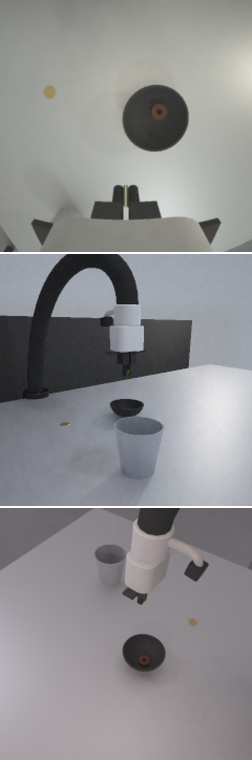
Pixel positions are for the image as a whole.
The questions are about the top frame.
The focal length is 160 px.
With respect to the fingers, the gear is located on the right.
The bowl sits 139mm from the gripper's fingertips.
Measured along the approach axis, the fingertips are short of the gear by 118mm.
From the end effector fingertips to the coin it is 207mm.
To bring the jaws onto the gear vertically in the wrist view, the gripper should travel 58mm up.
